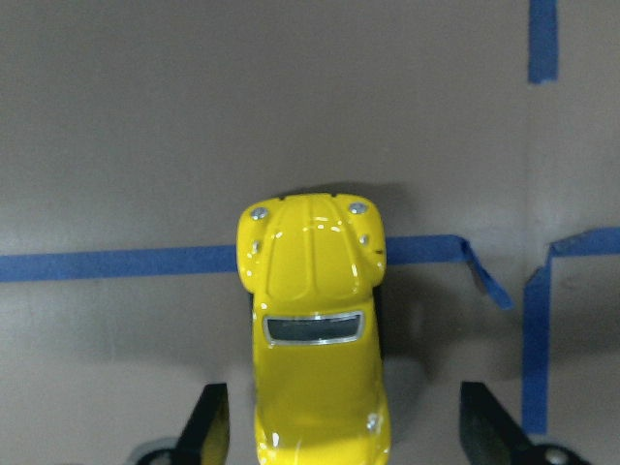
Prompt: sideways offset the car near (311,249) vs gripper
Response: Left: 1.3 centimeters

